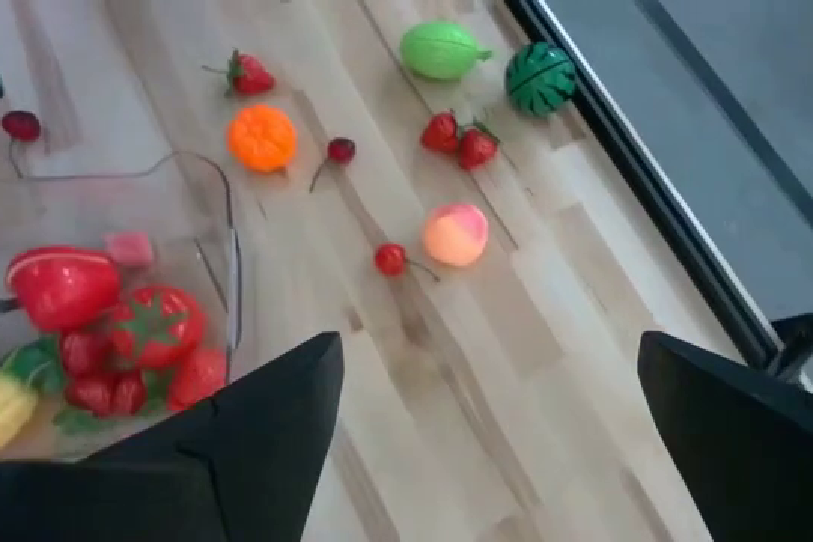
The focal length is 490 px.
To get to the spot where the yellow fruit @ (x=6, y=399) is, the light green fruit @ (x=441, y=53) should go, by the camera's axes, 262 mm left, 267 mm down and 128 mm back.
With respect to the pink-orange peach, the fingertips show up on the right side of the frame.
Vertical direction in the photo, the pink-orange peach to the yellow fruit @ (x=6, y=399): down.
